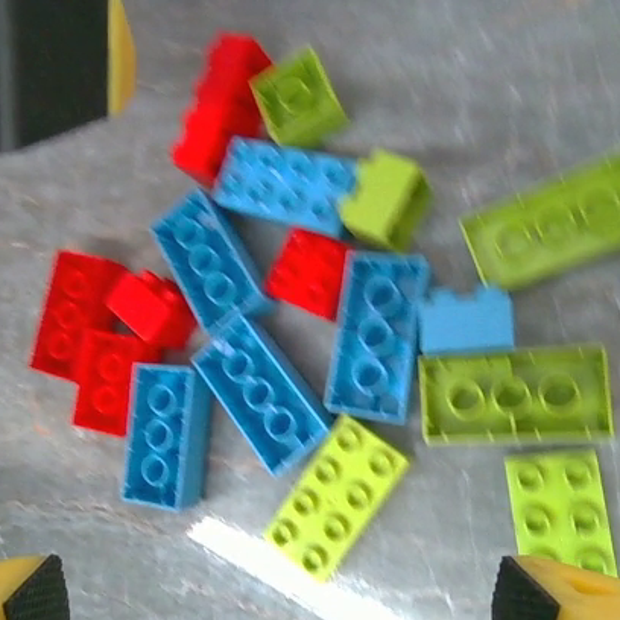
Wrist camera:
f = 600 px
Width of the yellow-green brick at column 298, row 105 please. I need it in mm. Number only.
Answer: 32
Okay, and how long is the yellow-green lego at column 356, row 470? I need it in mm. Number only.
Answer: 62
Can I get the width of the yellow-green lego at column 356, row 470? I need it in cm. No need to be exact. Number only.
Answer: 3
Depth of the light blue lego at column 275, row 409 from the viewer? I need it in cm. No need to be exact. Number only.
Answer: 25
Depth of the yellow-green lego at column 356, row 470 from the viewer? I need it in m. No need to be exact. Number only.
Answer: 0.24
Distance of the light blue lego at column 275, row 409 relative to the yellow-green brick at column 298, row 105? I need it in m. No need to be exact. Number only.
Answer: 0.13
